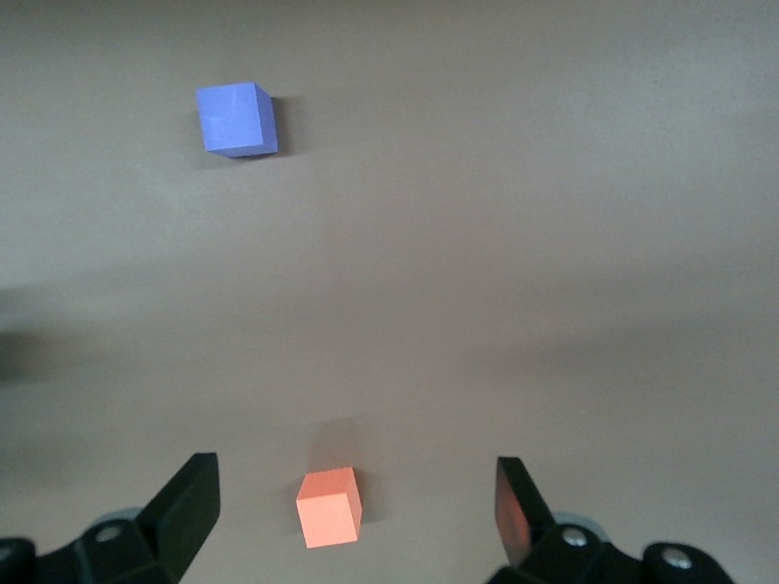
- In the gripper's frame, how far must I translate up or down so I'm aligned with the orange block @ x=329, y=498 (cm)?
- 21.6 centimetres down
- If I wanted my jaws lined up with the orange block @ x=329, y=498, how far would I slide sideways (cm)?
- 5.8 centimetres to the left
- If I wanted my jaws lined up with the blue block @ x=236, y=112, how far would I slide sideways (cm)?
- 13.9 centimetres to the left
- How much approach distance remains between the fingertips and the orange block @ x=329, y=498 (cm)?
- approx. 35.1 centimetres
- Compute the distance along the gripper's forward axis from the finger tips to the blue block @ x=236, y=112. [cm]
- approx. 32.2 centimetres
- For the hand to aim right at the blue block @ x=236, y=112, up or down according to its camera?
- up
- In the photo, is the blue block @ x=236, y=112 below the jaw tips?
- no
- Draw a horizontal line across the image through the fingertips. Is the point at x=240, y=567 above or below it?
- below
